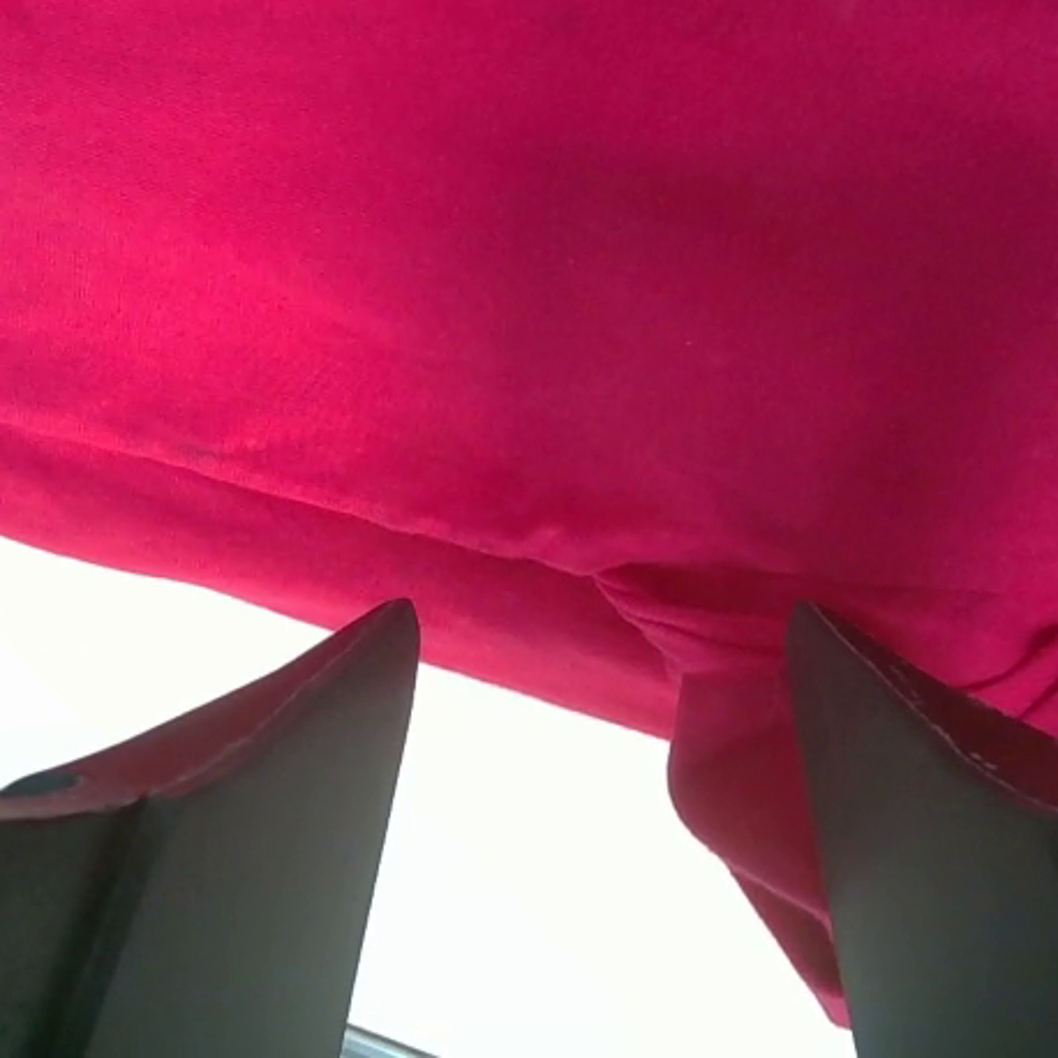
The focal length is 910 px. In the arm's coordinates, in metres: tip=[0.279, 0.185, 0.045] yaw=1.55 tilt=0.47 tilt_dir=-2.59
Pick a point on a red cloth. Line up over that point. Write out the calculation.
Red cloth: at (604, 306)
Going straight down, the gripper lands at: (636, 547)
Error right in the image ≈ -0.005 m
Error up in the image ≈ 0.046 m
Image right, in the arm's axes = (cos(yaw), sin(yaw)) = (cos(1.55), sin(1.55)) = (0.021, 1.000)
Image up, in the arm's axes = (-sin(yaw), cos(yaw)) = (-1.000, 0.021)
Move = error right × image right + error up × image up = -0.005 × (0.021, 1.000) + 0.046 × (-1.000, 0.021) = (-0.046, -0.004) m
Goal = tip + move = (0.279, 0.185) + (-0.046, -0.004) = (0.233, 0.181) m
Distance to move = √((-0.046)² + (-0.004)²) = 0.046 m
Lined up to begin with (within 0.02 m)? 0.046 ≥ 0.02, so no
